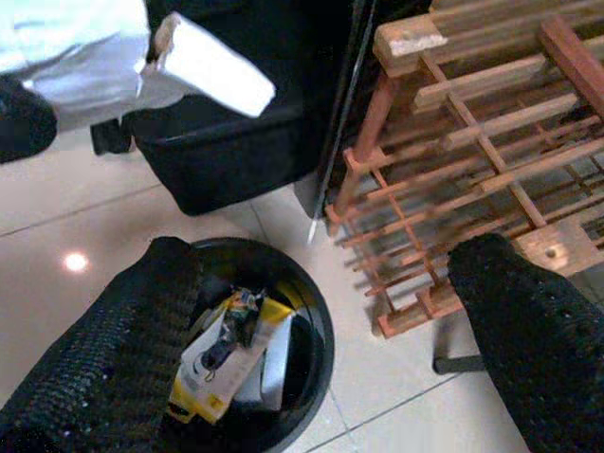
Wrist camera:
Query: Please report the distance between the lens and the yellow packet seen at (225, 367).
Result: 20.8 inches.
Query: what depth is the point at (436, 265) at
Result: 26.5 inches.
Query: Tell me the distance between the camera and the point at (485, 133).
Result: 11.1 inches.
